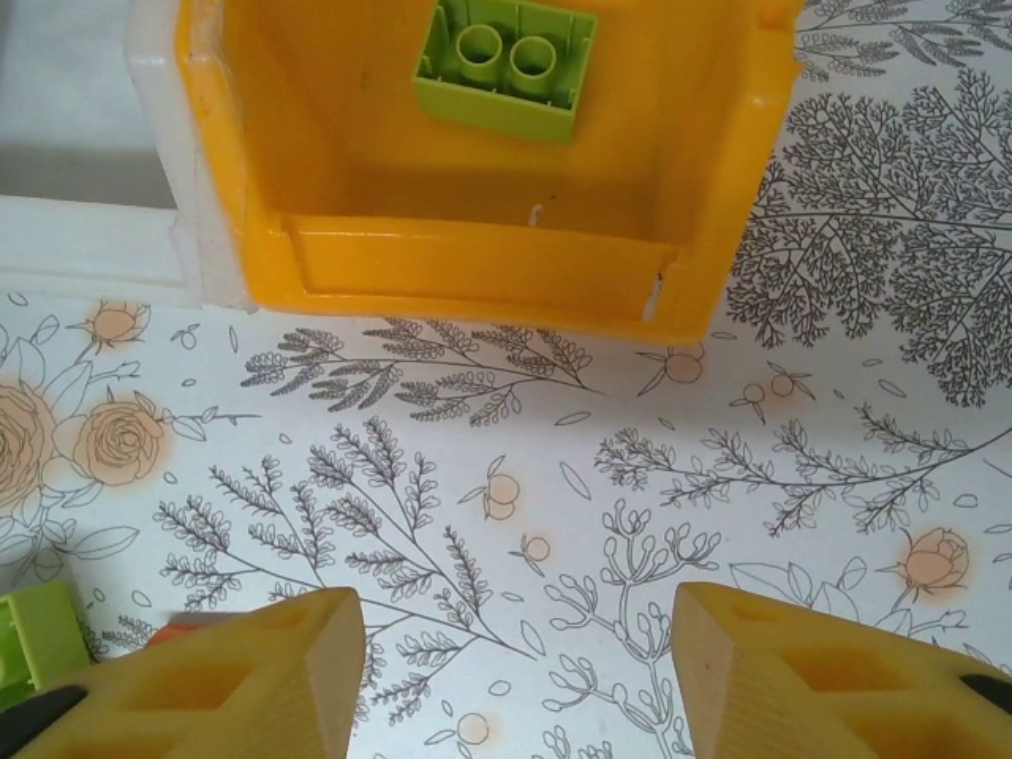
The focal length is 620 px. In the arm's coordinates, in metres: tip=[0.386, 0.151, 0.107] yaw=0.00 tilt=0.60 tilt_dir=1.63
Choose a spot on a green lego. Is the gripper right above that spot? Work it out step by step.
Green lego: pixel (503, 62)
Going straight down, the gripper lands at: (527, 547)
Offset right in the image ≈ -0.003 m
Offset up in the image ≈ 0.141 m
Image right, in the arm's axes = (cos(yaw), sin(yaw)) = (cos(0.00), sin(0.00)) = (1.000, 0.000)
Image up, in the arm's axes = (-sin(yaw), cos(yaw)) = (0.000, 1.000)
Move = offset right · image right + offset up · image up = -0.003 · (1.000, 0.000) + 0.141 · (0.000, 1.000) = (-0.003, 0.141) m
Goal = tip + move = (0.386, 0.151) + (-0.003, 0.141) = (0.383, 0.292) m
Distance to move = √((-0.003)² + 0.141²) = 0.141 m
Lined up (within 0.02 m)? 0.141 ≥ 0.02, so no
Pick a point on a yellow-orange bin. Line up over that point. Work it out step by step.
Yellow-orange bin: pixel (367, 204)
Going straight down, the gripper lands at: (527, 547)
Offset right in the image ≈ -0.047 m
Offset up in the image ≈ 0.105 m
Image right, in the arm's axes = (cos(yaw), sin(yaw)) = (cos(0.00), sin(0.00)) = (1.000, 0.000)
Image up, in the arm's axes = (-sin(yaw), cos(yaw)) = (0.000, 1.000)
Move = offset right · image right + offset up · image up = -0.047 · (1.000, 0.000) + 0.105 · (0.000, 1.000) = (-0.047, 0.105) m
Goal = tip + move = (0.386, 0.151) + (-0.047, 0.105) = (0.339, 0.256) m
Distance to move = √((-0.047)² + 0.105²) = 0.115 m
Lined up to begin with (within 0.02 m)? 0.115 ≥ 0.02, so no
